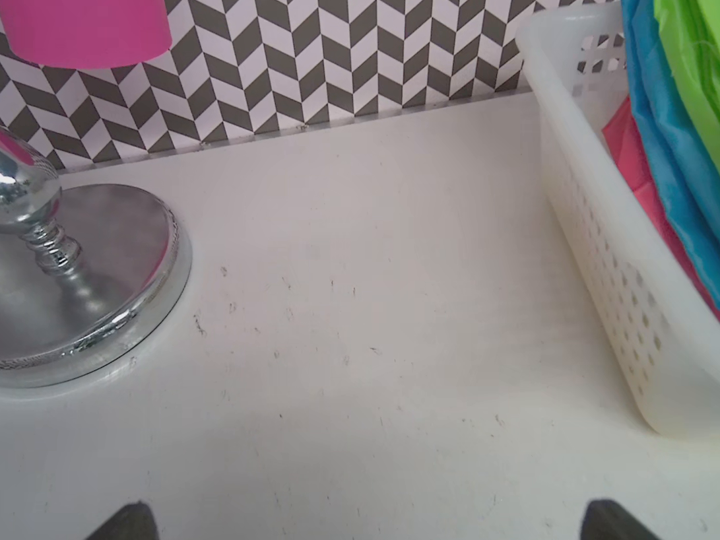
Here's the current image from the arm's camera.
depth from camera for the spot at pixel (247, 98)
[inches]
16 in

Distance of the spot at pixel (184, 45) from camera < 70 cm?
Yes

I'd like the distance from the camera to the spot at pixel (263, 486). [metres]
0.22 m

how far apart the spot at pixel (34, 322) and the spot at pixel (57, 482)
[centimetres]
9 cm

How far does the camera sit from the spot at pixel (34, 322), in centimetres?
25 cm

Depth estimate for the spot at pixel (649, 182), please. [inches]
10 in

